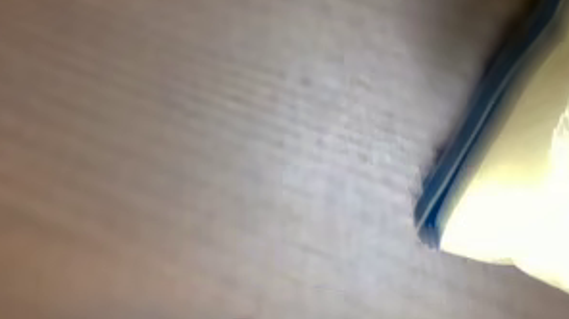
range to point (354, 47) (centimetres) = 14
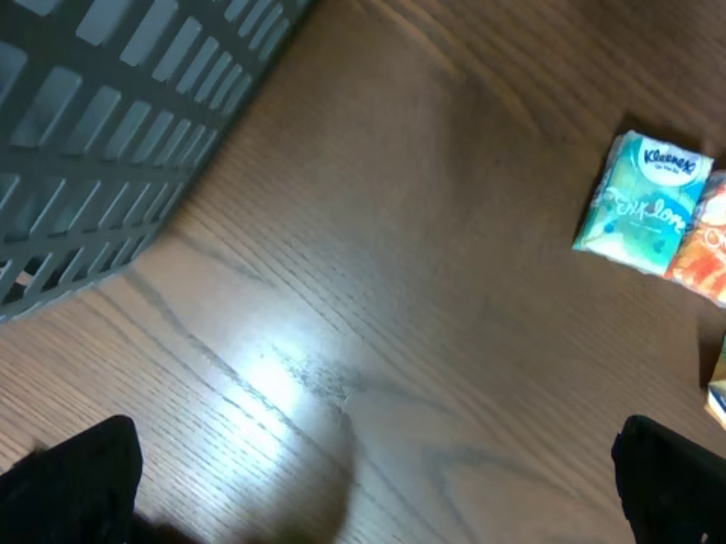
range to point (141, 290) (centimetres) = 34
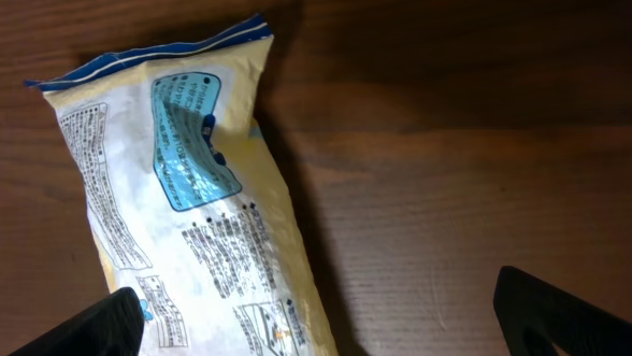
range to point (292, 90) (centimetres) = 18
